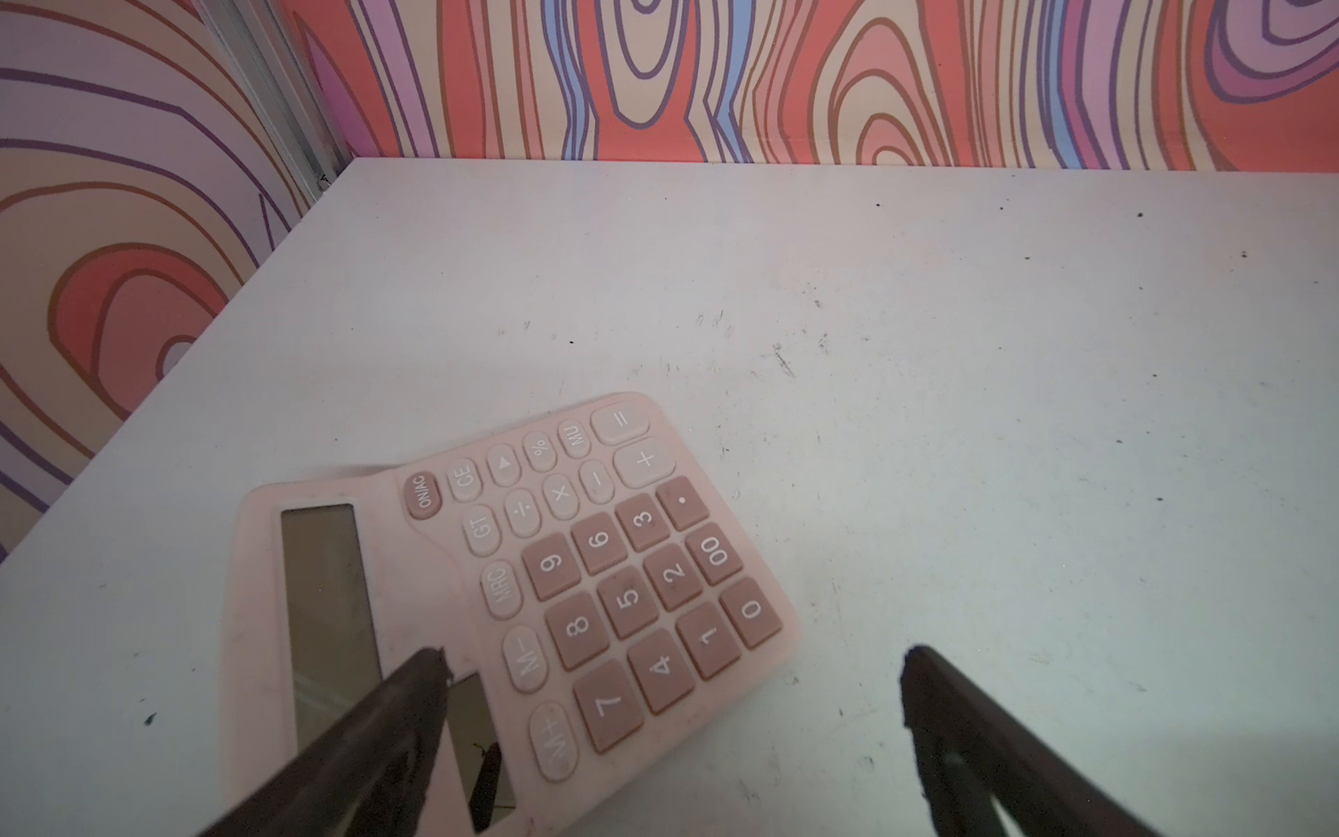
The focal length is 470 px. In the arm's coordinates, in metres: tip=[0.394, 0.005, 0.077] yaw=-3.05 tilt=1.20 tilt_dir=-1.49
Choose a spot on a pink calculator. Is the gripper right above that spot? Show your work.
Pink calculator: pixel (579, 566)
Going straight down, the gripper lands at: (665, 731)
Error right in the picture ≈ -0.028 m
Error up in the picture ≈ 0.045 m
Picture right, in the arm's axes = (cos(yaw), sin(yaw)) = (cos(-3.05), sin(-3.05)) = (-0.996, -0.091)
Picture up, in the arm's axes = (-sin(yaw), cos(yaw)) = (0.091, -0.996)
Move = error right × picture right + error up × picture up = -0.028 × (-0.996, -0.091) + 0.045 × (0.091, -0.996) = (0.032, -0.042) m
Goal = tip + move = (0.394, 0.005) + (0.032, -0.042) = (0.426, -0.037) m
Distance to move = √(0.032² + (-0.042)²) = 0.053 m
Lined up (within 0.02 m)? 0.053 ≥ 0.02, so no
